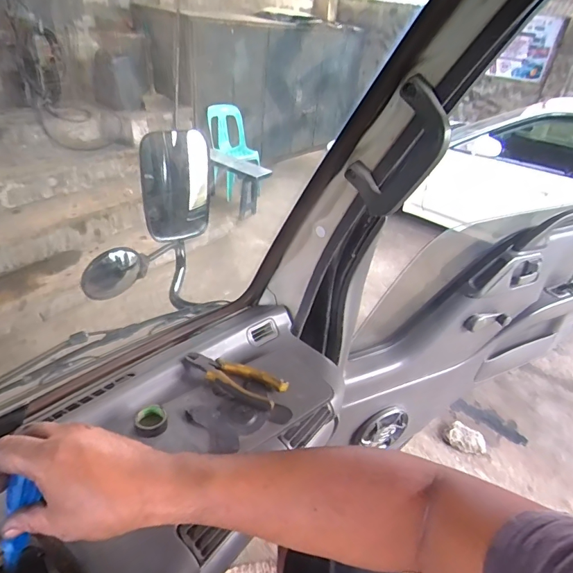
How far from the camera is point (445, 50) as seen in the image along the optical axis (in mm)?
429

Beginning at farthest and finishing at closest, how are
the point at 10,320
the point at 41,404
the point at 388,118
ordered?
the point at 10,320, the point at 41,404, the point at 388,118

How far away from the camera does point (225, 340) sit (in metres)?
0.689

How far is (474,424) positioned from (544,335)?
3.787 feet

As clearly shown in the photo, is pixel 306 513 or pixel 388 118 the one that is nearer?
pixel 306 513

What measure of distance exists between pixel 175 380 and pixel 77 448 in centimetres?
27.8

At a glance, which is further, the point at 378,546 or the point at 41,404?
the point at 41,404

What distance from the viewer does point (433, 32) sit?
43.3 cm

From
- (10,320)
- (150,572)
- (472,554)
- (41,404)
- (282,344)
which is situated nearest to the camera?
(472,554)

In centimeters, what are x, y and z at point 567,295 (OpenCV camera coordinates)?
(78.7, 2.6, 115.4)

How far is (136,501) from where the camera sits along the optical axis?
0.325 metres

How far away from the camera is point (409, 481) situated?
339mm

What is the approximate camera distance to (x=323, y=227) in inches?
25.83

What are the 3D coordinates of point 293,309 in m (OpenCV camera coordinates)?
(0.012, 0.042, 0.773)

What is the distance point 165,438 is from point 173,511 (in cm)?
20.9

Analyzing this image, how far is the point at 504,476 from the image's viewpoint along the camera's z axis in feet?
6.836

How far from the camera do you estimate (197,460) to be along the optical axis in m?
0.359

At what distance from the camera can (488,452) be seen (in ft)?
6.996

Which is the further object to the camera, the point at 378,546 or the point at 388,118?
the point at 388,118

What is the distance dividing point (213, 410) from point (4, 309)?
228.9cm

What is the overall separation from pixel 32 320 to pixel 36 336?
9.6 cm

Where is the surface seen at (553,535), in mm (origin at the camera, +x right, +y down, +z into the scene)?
(164, 153, 254)

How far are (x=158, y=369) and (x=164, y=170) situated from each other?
694mm
